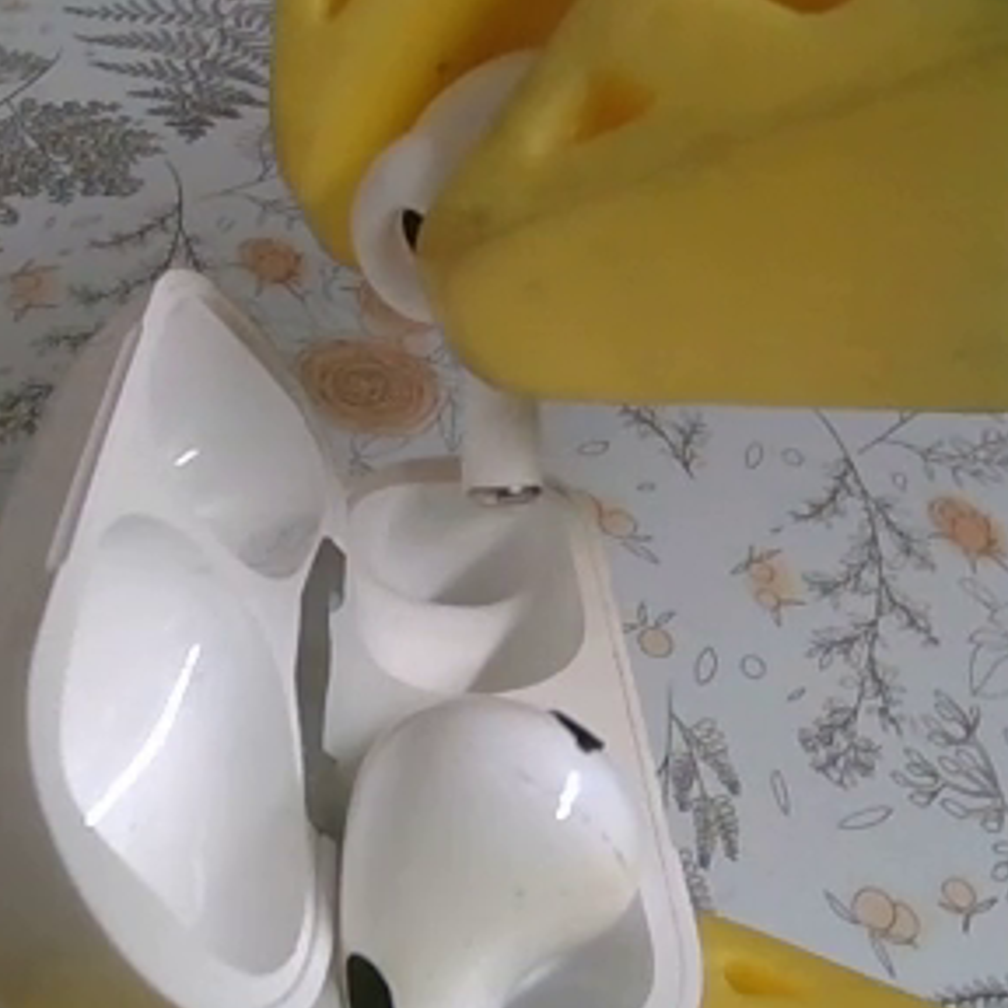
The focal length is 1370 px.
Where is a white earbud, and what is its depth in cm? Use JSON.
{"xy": [404, 211], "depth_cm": 8.5}
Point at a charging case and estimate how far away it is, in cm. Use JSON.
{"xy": [201, 771], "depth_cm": 6.7}
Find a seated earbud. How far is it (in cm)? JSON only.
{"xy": [481, 911], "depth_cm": 6.5}
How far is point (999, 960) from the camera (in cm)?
26.6
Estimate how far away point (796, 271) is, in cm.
7.5
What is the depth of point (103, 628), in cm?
6.7
